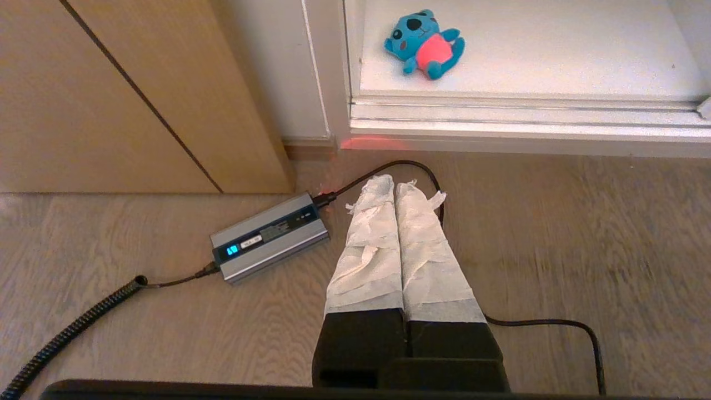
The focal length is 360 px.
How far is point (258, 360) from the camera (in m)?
0.664
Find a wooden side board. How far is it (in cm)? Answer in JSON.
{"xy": [171, 39], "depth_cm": 42.6}
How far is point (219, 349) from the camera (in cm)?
67.5
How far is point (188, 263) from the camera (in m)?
0.747
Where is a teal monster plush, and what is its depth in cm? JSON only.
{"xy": [418, 43], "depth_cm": 78.4}
